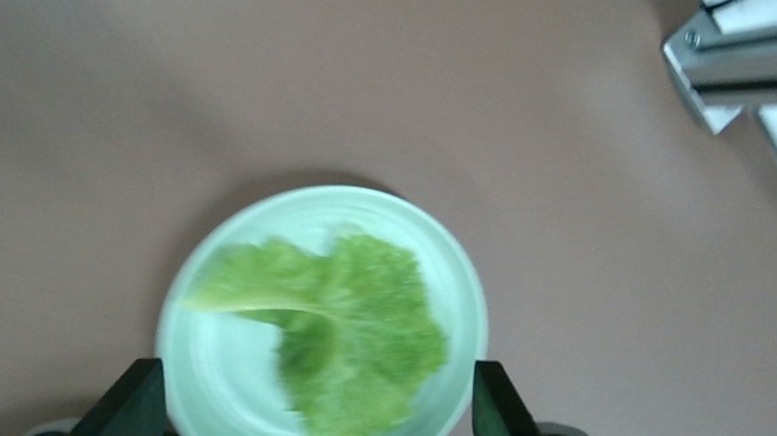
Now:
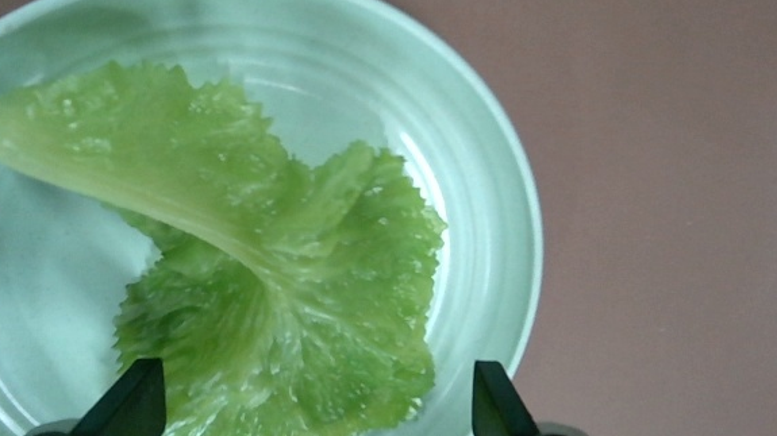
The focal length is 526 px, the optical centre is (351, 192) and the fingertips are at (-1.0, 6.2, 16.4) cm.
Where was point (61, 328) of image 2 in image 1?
[243, 374]
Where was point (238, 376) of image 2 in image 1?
[331, 367]
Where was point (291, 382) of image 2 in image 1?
[367, 360]
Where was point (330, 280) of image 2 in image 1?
[360, 304]
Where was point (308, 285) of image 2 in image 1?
[350, 310]
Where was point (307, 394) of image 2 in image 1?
[379, 364]
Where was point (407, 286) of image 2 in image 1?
[407, 292]
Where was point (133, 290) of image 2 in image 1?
[275, 351]
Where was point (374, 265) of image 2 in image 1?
[382, 288]
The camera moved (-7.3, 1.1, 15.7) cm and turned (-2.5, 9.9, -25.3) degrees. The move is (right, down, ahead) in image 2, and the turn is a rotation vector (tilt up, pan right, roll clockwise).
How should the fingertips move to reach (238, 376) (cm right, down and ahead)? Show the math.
Same point in image 1: (331, 367)
Lens distortion: small
Corrected for the turn = (331, 367) rotated by (2.5, -9.9, 25.3) degrees = (172, 302)
Parallax in y = 302 - 376 = -74 px
Pixels from centre = 302 - 192 = 110 px
Depth = (focal length * move down - pixels from centre * move ahead) / parallax = (526 * 1.1 - 110 * 15.7) / (-74) = (578.6 - 1727) / (-74) = -1148.4 / (-74) = 15.5 cm
Right of the camera = (x - centre x) * depth / focal length = (238 - 351) * 15.5 / 526 = -3.3 cm
Down from the camera = (y - centre y) * depth / focal length = (376 - 192) * 15.5 / 526 = 5.4 cm
From the fingertips = (right, down, depth) - fingertips = (-3.3, 5.4, 15.5) - (-1.0, 6.2, 16.4) = (-2.3, -0.8, -0.9) cm
Between the fingers? maybe
